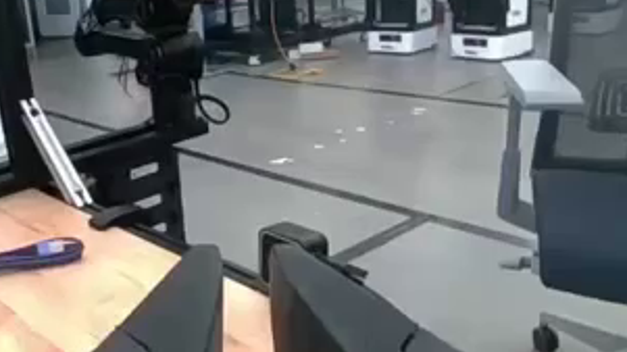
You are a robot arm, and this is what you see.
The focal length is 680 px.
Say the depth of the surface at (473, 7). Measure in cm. 464.0 cm
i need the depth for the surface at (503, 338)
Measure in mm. 1660 mm
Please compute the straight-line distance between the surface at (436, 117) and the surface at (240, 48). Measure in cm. 174.6 cm
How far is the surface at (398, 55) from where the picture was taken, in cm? 509.1 cm
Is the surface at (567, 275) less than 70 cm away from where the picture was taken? nope
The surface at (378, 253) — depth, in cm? 211.5 cm
